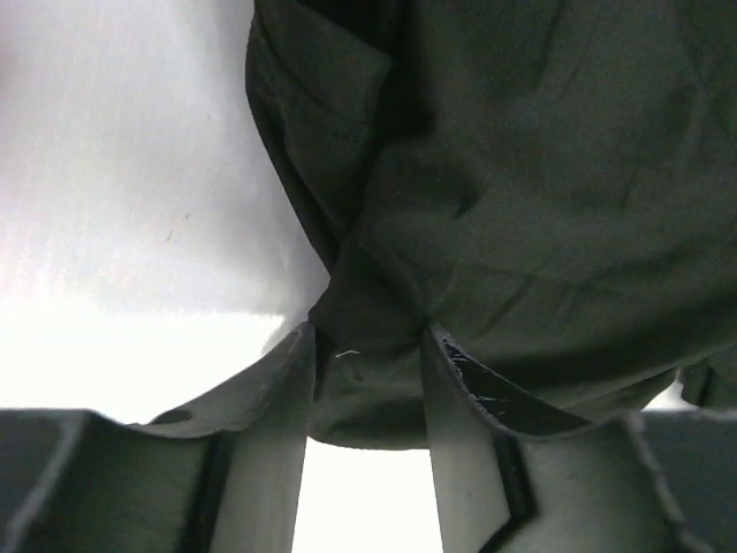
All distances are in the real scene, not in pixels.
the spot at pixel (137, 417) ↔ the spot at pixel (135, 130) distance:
4in
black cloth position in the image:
(541, 173)
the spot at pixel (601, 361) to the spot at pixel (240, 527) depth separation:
4in
